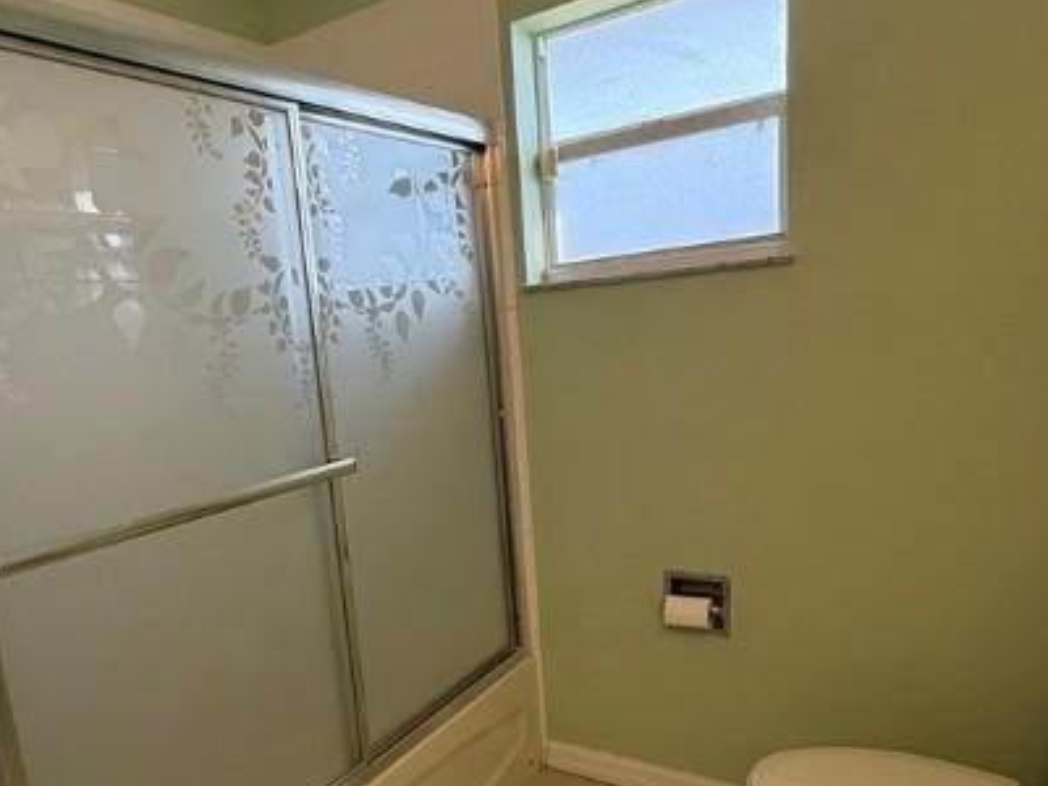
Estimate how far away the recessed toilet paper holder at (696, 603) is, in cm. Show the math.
Edge pixels: (661, 603), (730, 603)
Physical span ≈ 16.7 cm
Span in the image = 730 - 661 = 69 px
Focal length ≈ 790 px
Distance = focal length · physical span / span in the image = 790 · 16.7 / 69 = 191.2 cm
